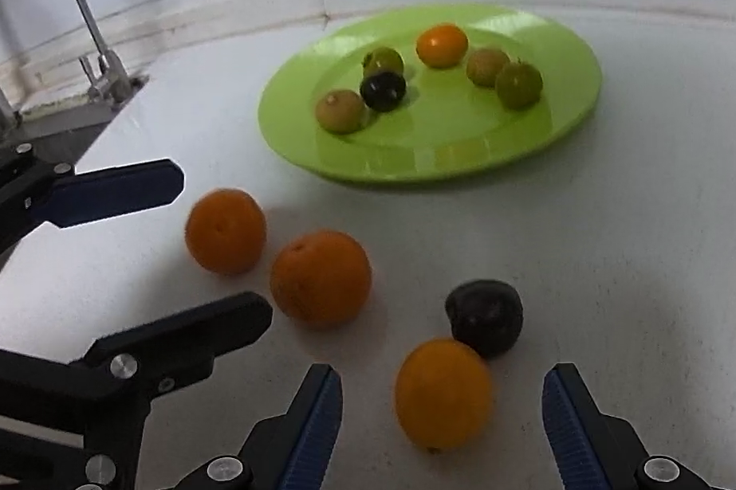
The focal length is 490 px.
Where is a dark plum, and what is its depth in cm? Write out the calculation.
Location: (484, 317)
Edge pixels: (476, 280), (496, 357)
Size in pixels = sqrt((496 - 476)**2 + (357 - 280)**2) = 80 px
True size ~ 2.8 cm
Distance from the camera = focal length * true size / size in pixels = 490 * 2.8 / 80 = 17.1 cm
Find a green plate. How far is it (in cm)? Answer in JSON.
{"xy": [555, 110], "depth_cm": 25.5}
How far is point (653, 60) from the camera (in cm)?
31.6
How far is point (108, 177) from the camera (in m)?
0.142
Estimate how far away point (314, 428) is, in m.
0.095
